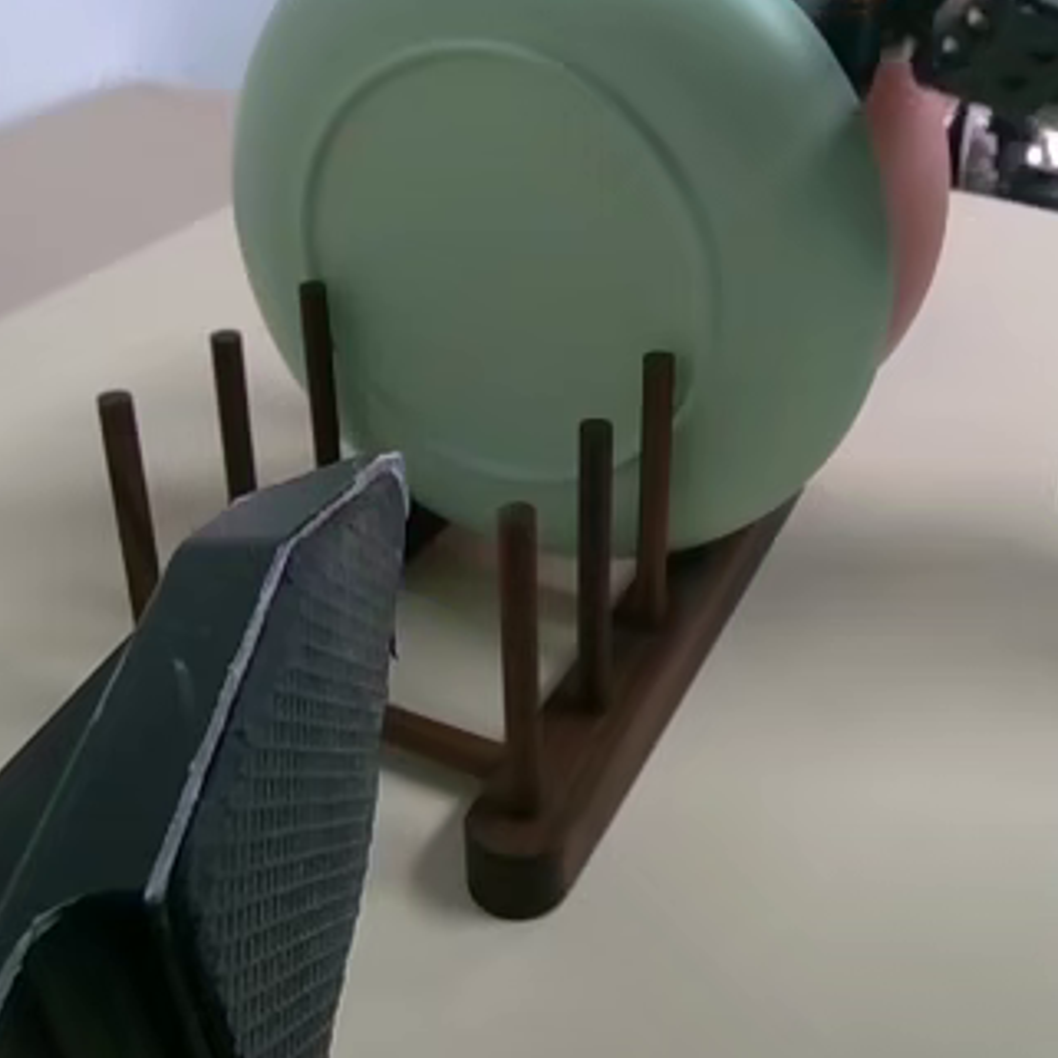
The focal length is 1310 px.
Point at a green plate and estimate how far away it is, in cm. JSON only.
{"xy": [545, 130], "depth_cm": 30.1}
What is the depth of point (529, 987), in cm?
26.1
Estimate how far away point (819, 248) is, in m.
0.296
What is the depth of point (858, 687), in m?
0.349
